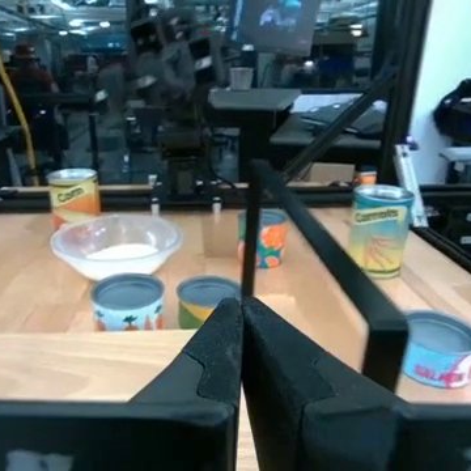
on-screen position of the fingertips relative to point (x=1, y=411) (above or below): above
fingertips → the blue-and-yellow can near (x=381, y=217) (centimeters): 42.2
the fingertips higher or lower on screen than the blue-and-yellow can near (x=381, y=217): lower
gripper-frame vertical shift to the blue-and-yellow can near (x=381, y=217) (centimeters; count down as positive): 8.5
